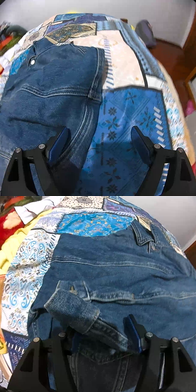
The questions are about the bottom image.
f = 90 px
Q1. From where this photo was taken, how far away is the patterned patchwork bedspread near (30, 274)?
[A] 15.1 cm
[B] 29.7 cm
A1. [A] 15.1 cm

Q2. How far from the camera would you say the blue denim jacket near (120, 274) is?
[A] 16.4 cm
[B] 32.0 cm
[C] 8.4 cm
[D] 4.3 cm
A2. [A] 16.4 cm

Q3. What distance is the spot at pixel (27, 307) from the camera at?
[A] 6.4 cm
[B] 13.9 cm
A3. [B] 13.9 cm

